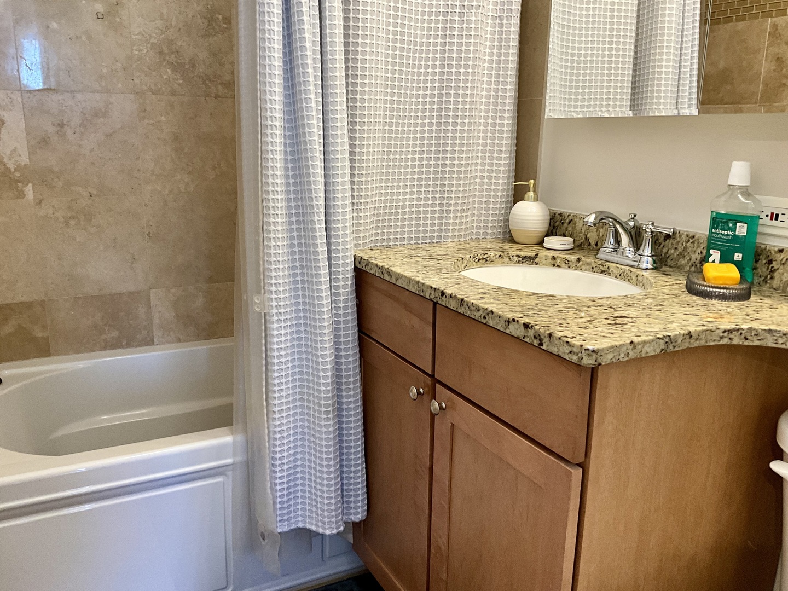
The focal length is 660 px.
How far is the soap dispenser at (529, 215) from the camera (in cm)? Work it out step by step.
Edge pixels: (531, 179), (530, 244)
True span ≈ 16.2 cm
Apparent span = √((531 − 530)² + (244 − 179)²) = 65 px
Depth = focal length × true span / apparent span = 660 × 16.2 / 65 = 164.5 cm
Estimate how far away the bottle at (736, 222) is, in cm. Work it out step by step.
Edge pixels: (742, 161), (729, 263)
True span ≈ 18.8 cm
Apparent span = √((742 − 729)² + (263 − 161)²) = 103 px
Depth = focal length × true span / apparent span = 660 × 18.8 / 103 = 120.5 cm
